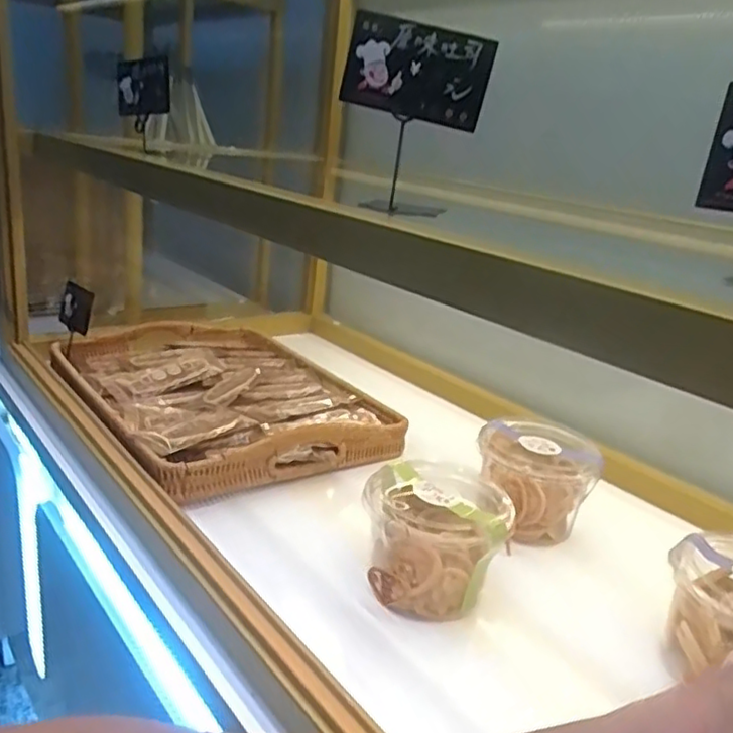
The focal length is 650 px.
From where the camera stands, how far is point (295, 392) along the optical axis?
820 mm

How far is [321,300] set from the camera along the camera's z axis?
1218 mm

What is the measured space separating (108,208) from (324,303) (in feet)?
1.310

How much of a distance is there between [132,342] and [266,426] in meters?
0.334

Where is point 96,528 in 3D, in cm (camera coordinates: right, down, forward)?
(-24.5, 14.7, 58.8)

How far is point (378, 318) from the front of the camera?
1.239 m

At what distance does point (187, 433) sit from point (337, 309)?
613 mm

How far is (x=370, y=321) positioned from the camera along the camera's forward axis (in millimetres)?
1243

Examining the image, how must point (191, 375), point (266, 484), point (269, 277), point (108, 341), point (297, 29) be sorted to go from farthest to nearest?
point (269, 277)
point (297, 29)
point (108, 341)
point (191, 375)
point (266, 484)

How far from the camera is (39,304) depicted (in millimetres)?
1092

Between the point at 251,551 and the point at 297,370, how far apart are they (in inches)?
11.72

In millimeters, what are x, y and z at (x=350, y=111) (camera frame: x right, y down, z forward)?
(-25, -399, 1034)

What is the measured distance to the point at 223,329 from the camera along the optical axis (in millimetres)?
1050

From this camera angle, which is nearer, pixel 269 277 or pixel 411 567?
pixel 411 567

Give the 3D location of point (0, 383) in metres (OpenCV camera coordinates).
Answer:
(-0.484, 0.023, 0.866)

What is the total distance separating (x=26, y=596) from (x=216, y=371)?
21.95 inches

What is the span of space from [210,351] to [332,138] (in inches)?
16.03

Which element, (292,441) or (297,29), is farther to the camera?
(297,29)

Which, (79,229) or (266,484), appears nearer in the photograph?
(266,484)

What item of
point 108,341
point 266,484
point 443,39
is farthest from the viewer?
point 108,341

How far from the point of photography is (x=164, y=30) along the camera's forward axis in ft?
5.086

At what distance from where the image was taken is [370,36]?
16.30 inches

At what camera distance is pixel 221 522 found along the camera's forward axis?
24.60 inches
